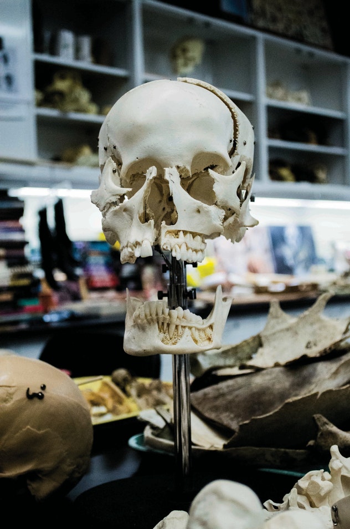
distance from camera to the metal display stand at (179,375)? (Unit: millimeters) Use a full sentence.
The metal display stand at (179,375) sits 861 mm from the camera.
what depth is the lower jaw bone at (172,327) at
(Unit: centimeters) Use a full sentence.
In camera coordinates, the lower jaw bone at (172,327) has a depth of 81.8 cm.
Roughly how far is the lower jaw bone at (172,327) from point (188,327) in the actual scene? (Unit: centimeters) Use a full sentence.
Point (188,327) lies at a distance from the lower jaw bone at (172,327) of about 1.5 cm.
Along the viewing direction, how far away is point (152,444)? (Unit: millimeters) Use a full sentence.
The depth of point (152,444) is 946 mm.
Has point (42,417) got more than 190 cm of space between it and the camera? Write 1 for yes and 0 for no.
0
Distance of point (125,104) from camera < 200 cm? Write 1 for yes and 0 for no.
1
